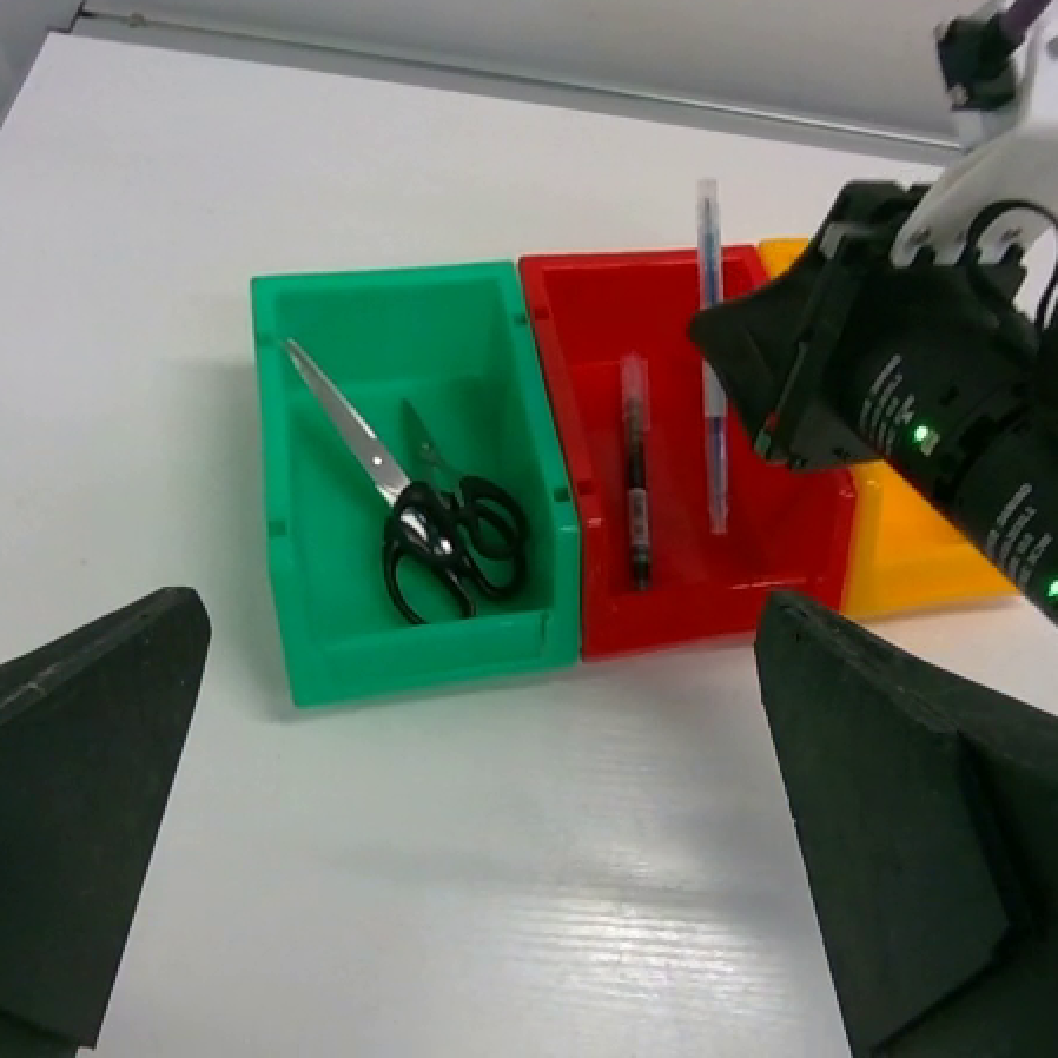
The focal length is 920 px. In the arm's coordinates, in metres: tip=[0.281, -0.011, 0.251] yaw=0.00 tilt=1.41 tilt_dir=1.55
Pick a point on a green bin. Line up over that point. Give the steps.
Green bin: at (425, 660)
Spot straight below the gripper: (429, 857)
Offset right in the image ≈ -0.005 m
Offset up in the image ≈ 0.066 m
Image right, in the arm's axes = (cos(yaw), sin(yaw)) = (cos(0.00), sin(0.00)) = (1.000, 0.000)
Image up, in the arm's axes = (-sin(yaw), cos(yaw)) = (0.000, 1.000)
Move = offset right × image right + offset up × image up = -0.005 × (1.000, 0.000) + 0.066 × (0.000, 1.000) = (-0.005, 0.066) m
Target = tip + move = (0.281, -0.011) + (-0.005, 0.066) = (0.276, 0.055) m
Distance to move = √((-0.005)² + 0.066²) = 0.066 m
Lined up before moving (within 0.02 m)? 0.066 ≥ 0.02, so no
